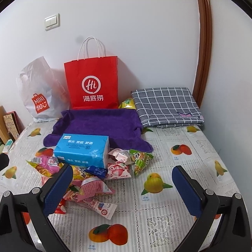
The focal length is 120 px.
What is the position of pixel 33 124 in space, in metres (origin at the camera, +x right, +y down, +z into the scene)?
(-0.491, -0.012, 0.500)

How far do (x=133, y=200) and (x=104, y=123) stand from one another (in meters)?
0.33

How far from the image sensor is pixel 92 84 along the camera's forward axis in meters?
0.48

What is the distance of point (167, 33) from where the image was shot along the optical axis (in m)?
0.44

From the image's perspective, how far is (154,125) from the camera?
0.48 metres

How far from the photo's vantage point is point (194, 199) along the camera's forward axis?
2.40 inches

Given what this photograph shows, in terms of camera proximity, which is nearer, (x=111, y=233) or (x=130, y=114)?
(x=111, y=233)

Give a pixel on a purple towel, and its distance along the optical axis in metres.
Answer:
(100,124), 0.497 metres

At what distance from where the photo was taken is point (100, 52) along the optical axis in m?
0.49

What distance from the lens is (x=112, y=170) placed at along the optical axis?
0.959ft

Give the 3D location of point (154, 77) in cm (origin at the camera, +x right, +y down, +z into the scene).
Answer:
(14.8, -25.4, 58.6)

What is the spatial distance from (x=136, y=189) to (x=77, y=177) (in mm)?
148

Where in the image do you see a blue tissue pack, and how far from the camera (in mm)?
(83, 150), 301 mm

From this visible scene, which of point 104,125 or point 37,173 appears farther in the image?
point 104,125

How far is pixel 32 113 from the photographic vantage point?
482 millimetres

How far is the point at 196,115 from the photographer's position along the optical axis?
521 millimetres

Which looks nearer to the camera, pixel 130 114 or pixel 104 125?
pixel 104 125

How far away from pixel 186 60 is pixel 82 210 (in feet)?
2.53

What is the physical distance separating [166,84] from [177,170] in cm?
60.6
